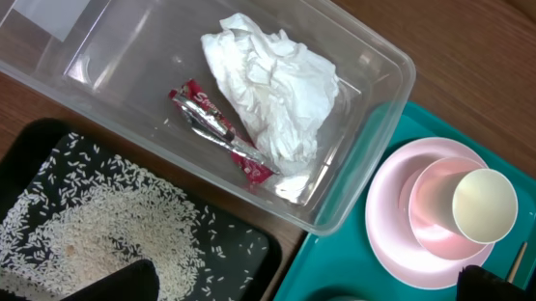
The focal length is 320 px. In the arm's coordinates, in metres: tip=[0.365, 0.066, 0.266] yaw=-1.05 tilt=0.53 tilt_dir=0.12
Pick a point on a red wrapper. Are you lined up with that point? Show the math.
Red wrapper: pixel (257, 172)
Going straight down, the gripper lands at: (262, 211)
Gap right in the picture ≈ 0.000 m
Gap up in the picture ≈ 0.034 m
Picture right, in the arm's axes = (cos(yaw), sin(yaw)) = (cos(-1.05), sin(-1.05)) = (0.498, -0.867)
Picture up, in the arm's axes = (-sin(yaw), cos(yaw)) = (0.867, 0.498)
Move = gap right · picture right + gap up · picture up = 0.000 · (0.498, -0.867) + 0.034 · (0.867, 0.498) = (0.029, 0.017) m
Goal = tip + move = (0.365, 0.066) + (0.029, 0.017) = (0.394, 0.083) m
Length of the move = √(0.029² + 0.017²) = 0.034 m
Lined up (within 0.02 m)? 0.034 ≥ 0.02, so no
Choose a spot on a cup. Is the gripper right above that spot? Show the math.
Cup: pixel (467, 203)
Going straight down, the gripper lands at: (262, 211)
Gap right in the picture ≈ 0.214 m
Gap up in the picture ≈ 0.004 m
Picture right, in the arm's axes = (cos(yaw), sin(yaw)) = (cos(-1.05), sin(-1.05)) = (0.498, -0.867)
Picture up, in the arm's axes = (-sin(yaw), cos(yaw)) = (0.867, 0.498)
Move = gap right · picture right + gap up · picture up = 0.214 · (0.498, -0.867) + 0.004 · (0.867, 0.498) = (0.110, -0.184) m
Goal = tip + move = (0.365, 0.066) + (0.110, -0.184) = (0.475, -0.118) m
Length of the move = √(0.110² + (-0.184)²) = 0.214 m
Lined up (within 0.02 m)? 0.214 ≥ 0.02, so no
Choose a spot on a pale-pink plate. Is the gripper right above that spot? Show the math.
Pale-pink plate: pixel (425, 271)
Going straight down, the gripper lands at: (262, 211)
Gap right in the picture ≈ 0.212 m
Gap up in the picture ≈ -0.088 m
Picture right, in the arm's axes = (cos(yaw), sin(yaw)) = (cos(-1.05), sin(-1.05)) = (0.498, -0.867)
Picture up, in the arm's axes = (-sin(yaw), cos(yaw)) = (0.867, 0.498)
Move = gap right · picture right + gap up · picture up = 0.212 · (0.498, -0.867) + (-0.088) · (0.867, 0.498) = (0.029, -0.228) m
Goal = tip + move = (0.365, 0.066) + (0.029, -0.228) = (0.394, -0.162) m
Length of the move = √(0.029² + (-0.228)²) = 0.230 m
Lined up (within 0.02 m)? 0.230 ≥ 0.02, so no
